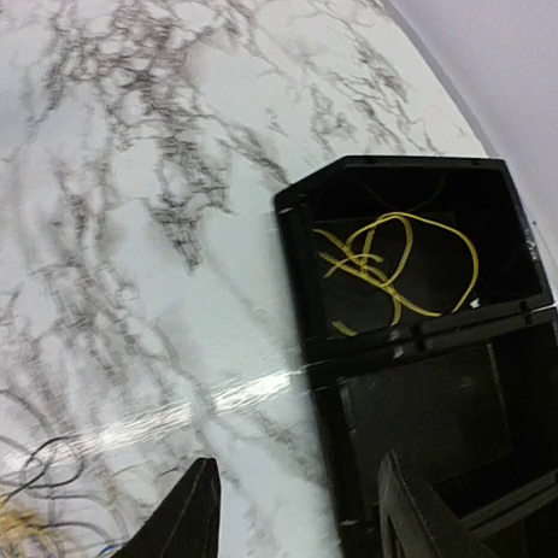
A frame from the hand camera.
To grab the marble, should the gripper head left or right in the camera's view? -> left
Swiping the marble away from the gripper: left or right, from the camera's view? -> left
